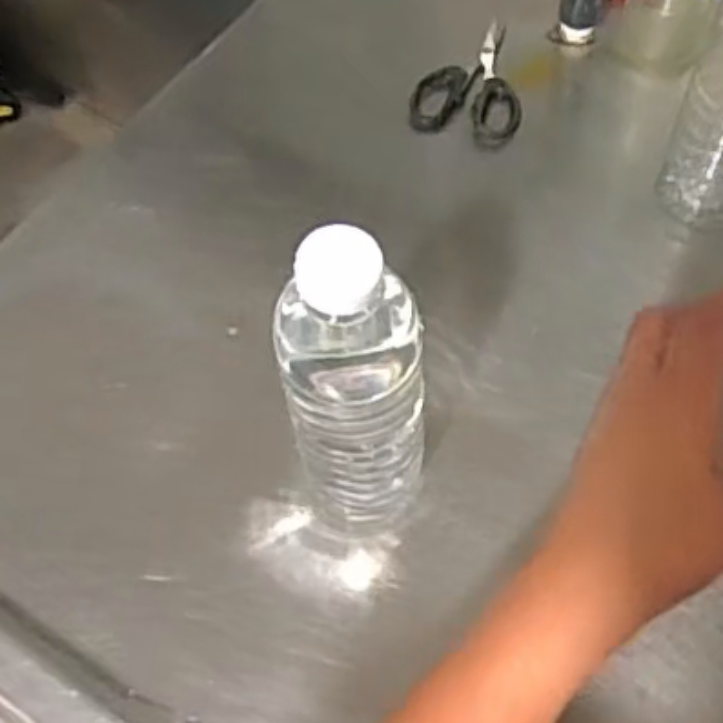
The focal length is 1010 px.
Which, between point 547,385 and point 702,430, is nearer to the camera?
point 702,430

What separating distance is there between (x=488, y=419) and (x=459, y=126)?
0.700ft

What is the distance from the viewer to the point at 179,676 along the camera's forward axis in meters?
0.496

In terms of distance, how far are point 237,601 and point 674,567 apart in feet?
0.799

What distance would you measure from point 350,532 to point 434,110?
288mm

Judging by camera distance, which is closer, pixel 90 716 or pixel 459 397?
pixel 90 716

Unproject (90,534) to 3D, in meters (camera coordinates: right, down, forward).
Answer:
(-0.138, 0.088, 0.533)

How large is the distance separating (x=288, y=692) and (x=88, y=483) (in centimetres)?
15.5

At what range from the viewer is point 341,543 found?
0.530 meters

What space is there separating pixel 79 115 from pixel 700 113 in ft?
2.614

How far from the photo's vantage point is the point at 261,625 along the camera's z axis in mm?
512

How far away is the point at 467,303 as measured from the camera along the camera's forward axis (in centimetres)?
58.1

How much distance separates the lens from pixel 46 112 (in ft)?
3.739

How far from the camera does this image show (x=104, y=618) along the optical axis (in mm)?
513

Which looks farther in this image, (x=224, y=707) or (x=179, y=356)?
(x=179, y=356)

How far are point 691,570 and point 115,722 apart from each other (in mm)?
281

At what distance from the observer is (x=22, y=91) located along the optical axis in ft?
3.729

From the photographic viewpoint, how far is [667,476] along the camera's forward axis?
1.185ft

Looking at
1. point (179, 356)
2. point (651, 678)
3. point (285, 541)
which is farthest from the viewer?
point (179, 356)

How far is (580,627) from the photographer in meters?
0.342

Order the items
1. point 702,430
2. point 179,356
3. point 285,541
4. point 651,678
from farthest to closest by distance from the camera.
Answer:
point 179,356 → point 285,541 → point 651,678 → point 702,430

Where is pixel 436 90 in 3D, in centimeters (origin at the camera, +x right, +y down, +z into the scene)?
(4.9, -18.0, 66.3)

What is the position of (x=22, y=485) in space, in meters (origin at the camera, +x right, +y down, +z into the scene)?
(-0.176, 0.064, 0.545)
